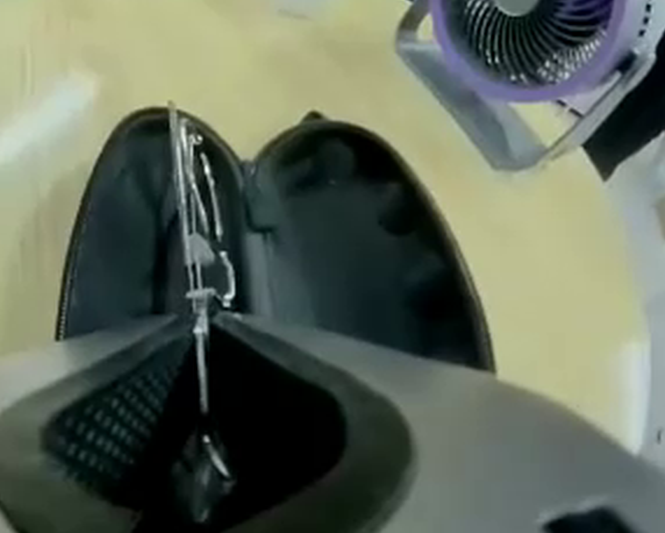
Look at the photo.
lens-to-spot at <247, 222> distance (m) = 0.14
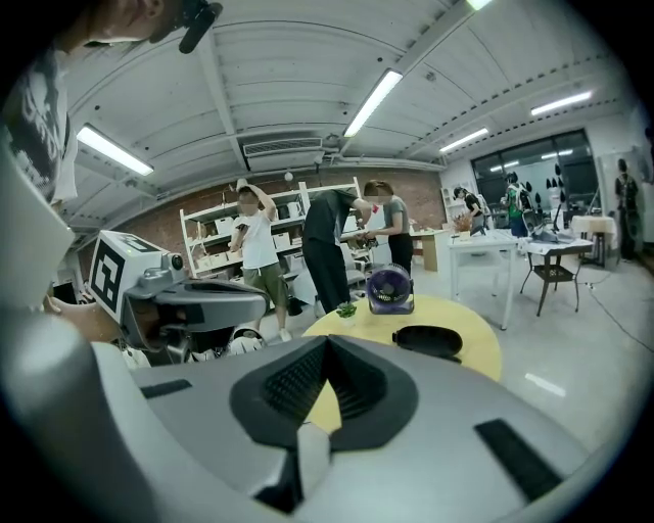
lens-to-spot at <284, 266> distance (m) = 2.44
